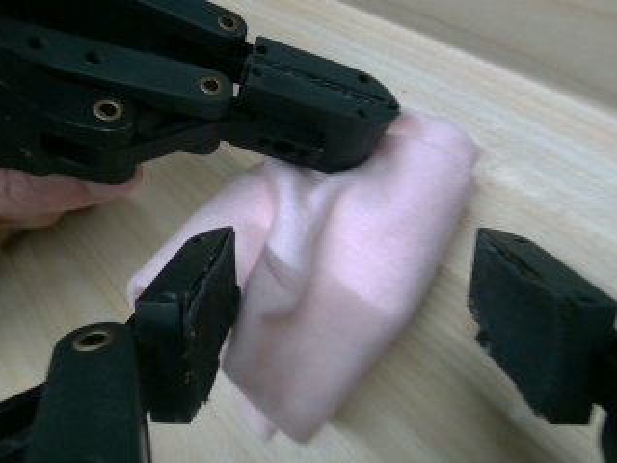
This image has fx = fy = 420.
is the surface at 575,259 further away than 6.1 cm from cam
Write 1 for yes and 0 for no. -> 1
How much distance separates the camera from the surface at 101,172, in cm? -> The camera is 9.2 cm from the surface at 101,172.
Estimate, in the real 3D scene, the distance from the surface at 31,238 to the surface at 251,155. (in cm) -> About 10.8 cm.
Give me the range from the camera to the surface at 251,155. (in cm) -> Estimated at 15.8 cm.
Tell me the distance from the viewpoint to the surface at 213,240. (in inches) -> 3.4 in from the camera.
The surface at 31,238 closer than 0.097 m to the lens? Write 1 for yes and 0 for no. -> 0
